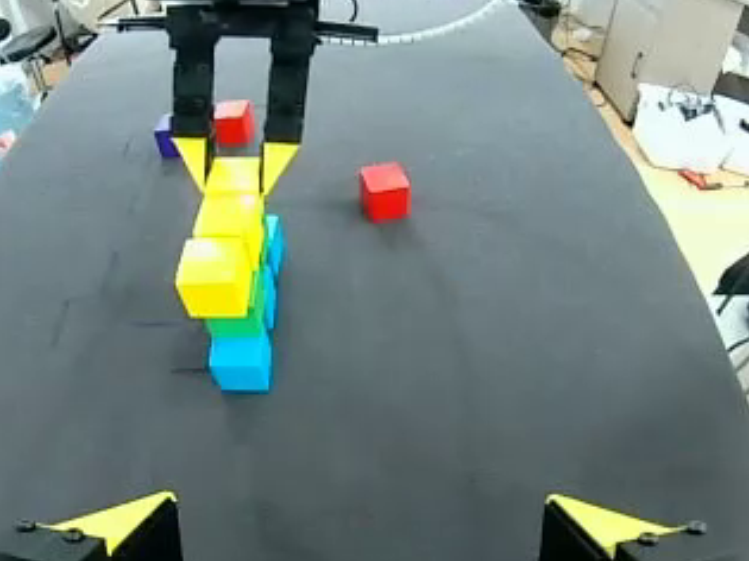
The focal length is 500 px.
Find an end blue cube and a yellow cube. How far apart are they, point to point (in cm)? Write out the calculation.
End blue cube: at (236, 357), depth ≈ 27.5 cm
Yellow cube: at (217, 272), depth ≈ 23.9 cm
Offset across the image ≈ 4.4 cm
Depth offset = 27.5 − 23.9 = 3.6 cm
Distance = √(offset across the image² + depth offset²) = √(4.4² + 3.6²) = 5.7 cm
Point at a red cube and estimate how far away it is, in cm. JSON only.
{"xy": [386, 184], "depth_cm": 36.0}
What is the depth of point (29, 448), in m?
0.270
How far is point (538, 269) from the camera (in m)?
0.350
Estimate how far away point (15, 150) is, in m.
0.465
